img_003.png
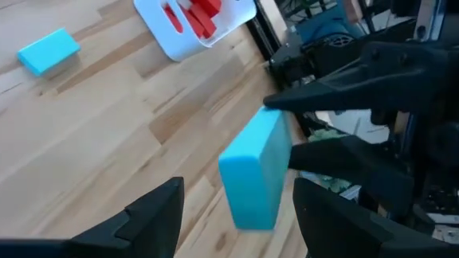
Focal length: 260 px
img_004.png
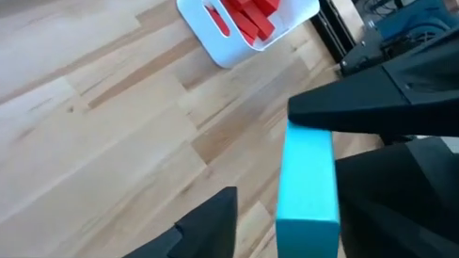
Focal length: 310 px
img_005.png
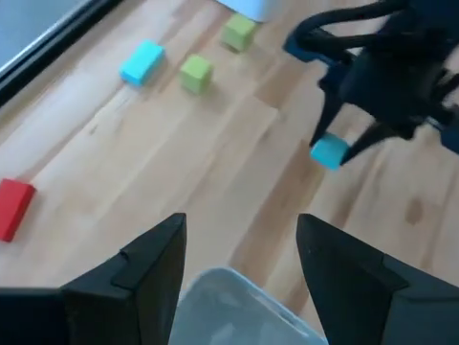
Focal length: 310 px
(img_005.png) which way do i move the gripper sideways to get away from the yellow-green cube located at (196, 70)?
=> right
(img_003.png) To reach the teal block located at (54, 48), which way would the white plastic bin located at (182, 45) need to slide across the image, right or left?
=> left
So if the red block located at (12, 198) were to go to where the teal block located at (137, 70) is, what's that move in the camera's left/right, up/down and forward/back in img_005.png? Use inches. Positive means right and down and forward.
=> [+4.2, -5.9, +2.7]
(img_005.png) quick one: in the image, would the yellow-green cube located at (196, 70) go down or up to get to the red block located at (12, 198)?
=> down
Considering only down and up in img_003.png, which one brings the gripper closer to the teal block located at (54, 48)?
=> up
